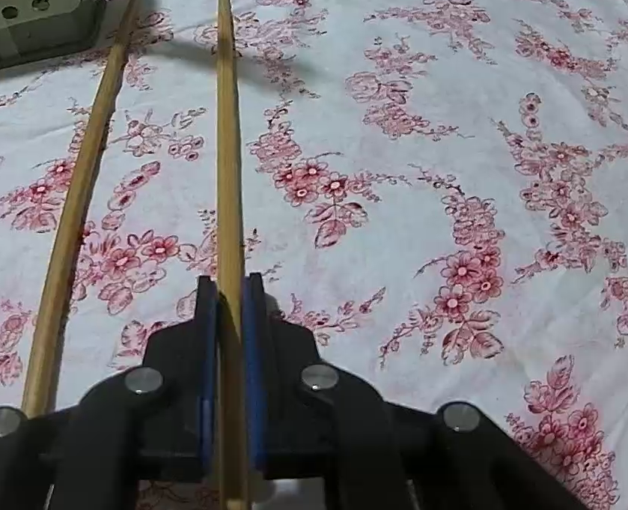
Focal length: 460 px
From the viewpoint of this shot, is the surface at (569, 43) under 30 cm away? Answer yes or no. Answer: Yes.
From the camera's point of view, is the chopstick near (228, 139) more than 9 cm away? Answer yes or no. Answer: Yes.
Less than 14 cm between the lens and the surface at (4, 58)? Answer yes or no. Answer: No.
